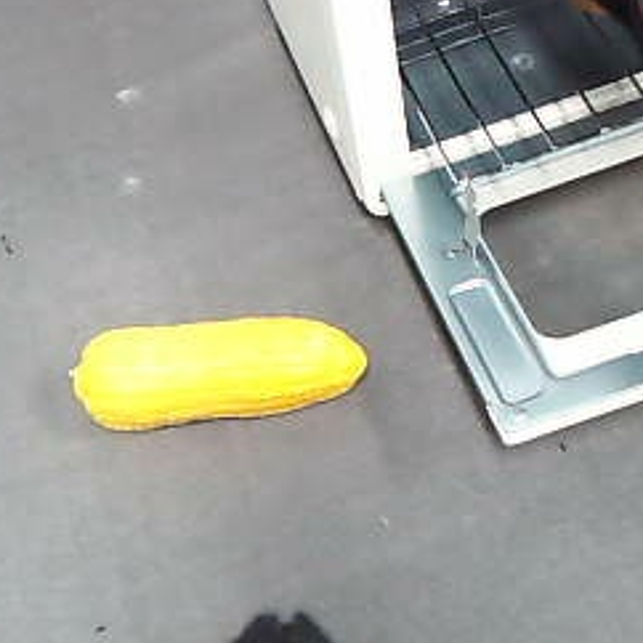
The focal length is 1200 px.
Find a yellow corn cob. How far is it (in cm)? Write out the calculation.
Position in the image: (144, 375)
Endpoints: (73, 383), (364, 361)
Size in the image = √((364 − 73)² + (383 − 361)²) = 292 px
True size ≈ 13.6 cm
Distance = focal length × true size / size in the image = 1200 × 13.6 / 292 = 55.9 cm
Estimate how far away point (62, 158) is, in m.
0.698
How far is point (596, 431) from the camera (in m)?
0.534
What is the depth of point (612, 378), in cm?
48.9
